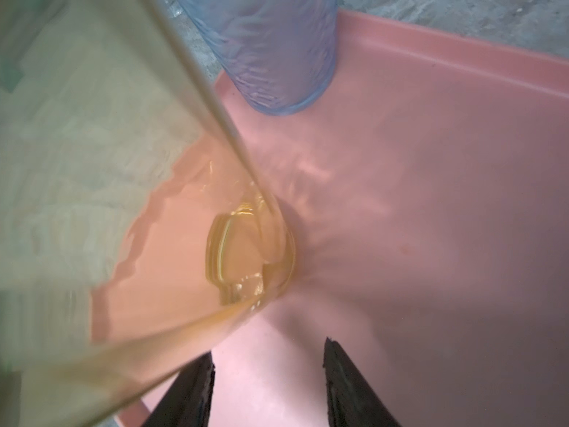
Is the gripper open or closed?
The gripper is open.
Move the end effector until it points at the tray near x=474, y=189 — how far in each direction, sideways and vertical?
4.2 inches to the right, 1.7 inches up
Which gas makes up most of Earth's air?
Nitrogen makes up most of Earth's air.
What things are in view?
A translucent yellow cup, a bluish translucent cup, a pink tray, a grey surface and two black gripper fingertips are in view.
How far must I push the gripper forward so the fingertips line up with the tray near x=474, y=189?
2.2 inches
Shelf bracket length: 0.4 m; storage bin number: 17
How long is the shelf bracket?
The shelf bracket is 0.4 m long.
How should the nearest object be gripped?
Gently, without squeezing hard.
